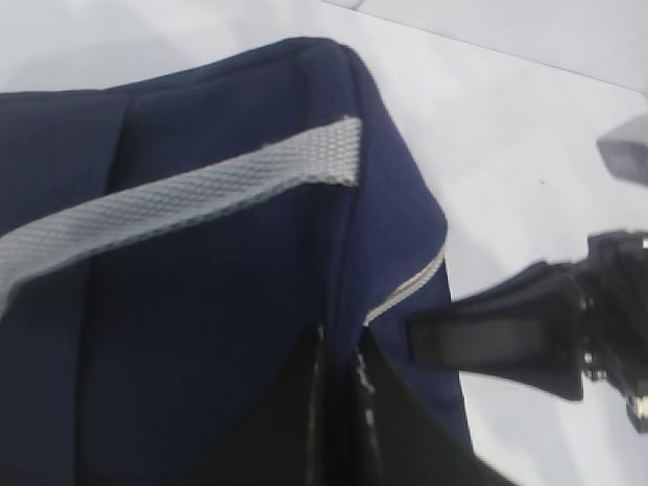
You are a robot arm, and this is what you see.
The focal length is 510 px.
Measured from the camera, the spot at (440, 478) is 6 cm away.
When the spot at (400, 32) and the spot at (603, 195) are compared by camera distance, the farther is the spot at (603, 195).
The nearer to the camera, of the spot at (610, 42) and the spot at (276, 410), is the spot at (276, 410).
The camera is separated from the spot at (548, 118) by 65 cm.
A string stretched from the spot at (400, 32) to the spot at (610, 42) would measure 32 cm.
